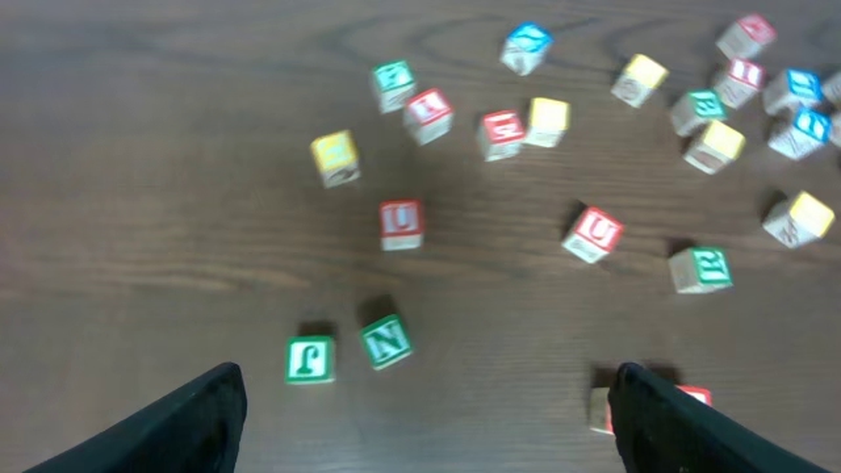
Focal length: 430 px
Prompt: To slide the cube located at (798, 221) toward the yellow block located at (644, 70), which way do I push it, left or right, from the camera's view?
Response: left

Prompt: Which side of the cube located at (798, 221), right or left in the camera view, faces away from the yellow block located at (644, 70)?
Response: right

